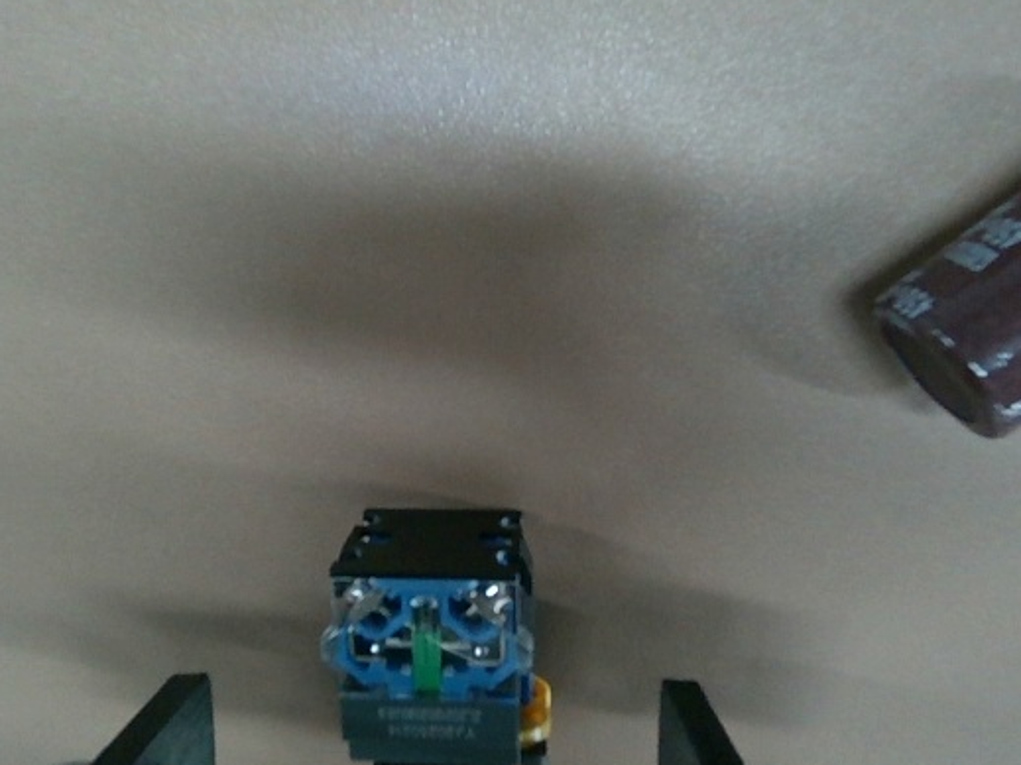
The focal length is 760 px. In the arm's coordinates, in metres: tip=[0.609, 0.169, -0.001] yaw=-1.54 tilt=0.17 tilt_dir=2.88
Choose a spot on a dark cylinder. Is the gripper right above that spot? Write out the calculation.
Dark cylinder: at (1006, 319)
Where the gripper would land: (442, 696)
Error right in the picture ~ 0.090 m
Error up in the picture ~ 0.085 m
Picture right, in the arm's axes = (cos(yaw), sin(yaw)) = (cos(-1.54), sin(-1.54)) = (0.031, -1.000)
Picture up, in the arm's axes = (-sin(yaw), cos(yaw)) = (1.000, 0.031)
Move = error right * picture right + error up * picture up = 0.090 * (0.031, -1.000) + 0.085 * (1.000, 0.031) = (0.088, -0.087) m
Goal = tip + move = (0.609, 0.169) + (0.088, -0.087) = (0.697, 0.082) m
Distance to move = sqrt(0.088**2 + (-0.087)**2) = 0.124 m
Lined up (within 0.02 m)? 0.124 >= 0.02, so no
